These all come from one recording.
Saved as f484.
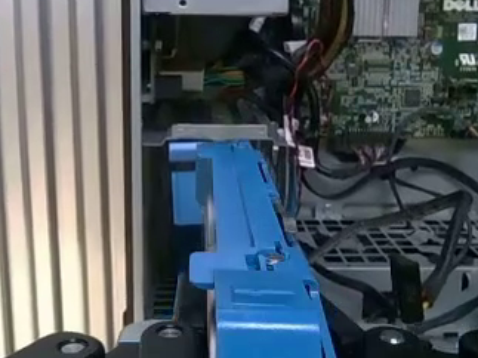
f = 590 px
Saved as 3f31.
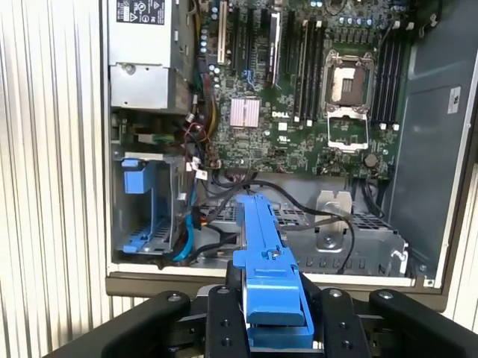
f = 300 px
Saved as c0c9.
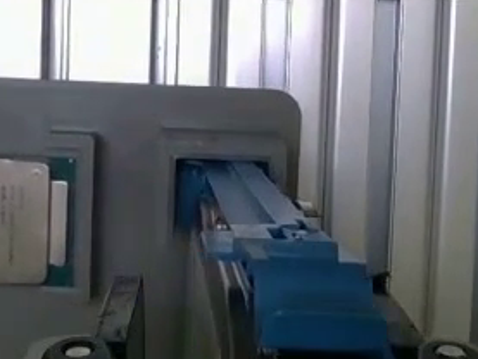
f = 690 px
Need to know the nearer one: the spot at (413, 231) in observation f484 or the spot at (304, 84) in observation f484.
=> the spot at (304, 84) in observation f484
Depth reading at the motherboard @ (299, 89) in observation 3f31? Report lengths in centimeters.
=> 45.7 centimeters
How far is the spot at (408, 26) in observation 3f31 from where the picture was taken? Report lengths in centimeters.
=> 42.9 centimeters
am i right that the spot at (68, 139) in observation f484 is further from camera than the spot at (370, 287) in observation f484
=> yep
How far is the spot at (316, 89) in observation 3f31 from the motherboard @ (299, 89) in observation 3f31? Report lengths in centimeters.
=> 2.7 centimeters
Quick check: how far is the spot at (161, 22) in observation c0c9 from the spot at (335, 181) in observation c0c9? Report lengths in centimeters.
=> 8.5 centimeters
